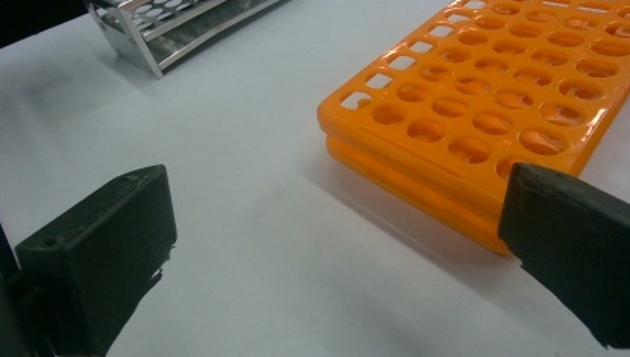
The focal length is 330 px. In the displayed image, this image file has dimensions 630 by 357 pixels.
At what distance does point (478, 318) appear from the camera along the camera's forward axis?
0.15m

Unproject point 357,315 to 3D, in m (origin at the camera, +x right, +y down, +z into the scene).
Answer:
(0.020, 0.065, 0.157)

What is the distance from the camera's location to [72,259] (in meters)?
0.06

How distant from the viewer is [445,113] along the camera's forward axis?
0.17 m

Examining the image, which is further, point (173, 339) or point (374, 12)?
point (374, 12)

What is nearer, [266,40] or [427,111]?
[427,111]

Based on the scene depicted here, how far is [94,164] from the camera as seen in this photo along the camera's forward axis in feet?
0.85

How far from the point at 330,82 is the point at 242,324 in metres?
0.20

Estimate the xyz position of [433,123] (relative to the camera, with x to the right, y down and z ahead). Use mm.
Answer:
(59, -27, 166)

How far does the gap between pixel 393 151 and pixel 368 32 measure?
219 millimetres

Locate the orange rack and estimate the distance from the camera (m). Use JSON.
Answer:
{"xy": [509, 94], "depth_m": 0.173}

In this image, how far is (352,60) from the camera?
30.3cm

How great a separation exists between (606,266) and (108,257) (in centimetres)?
9.5

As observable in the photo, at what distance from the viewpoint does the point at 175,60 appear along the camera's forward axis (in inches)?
13.23

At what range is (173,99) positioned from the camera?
30.5cm

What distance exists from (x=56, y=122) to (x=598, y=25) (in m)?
0.43

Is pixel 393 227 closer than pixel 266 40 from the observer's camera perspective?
Yes

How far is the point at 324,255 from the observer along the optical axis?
0.18 metres
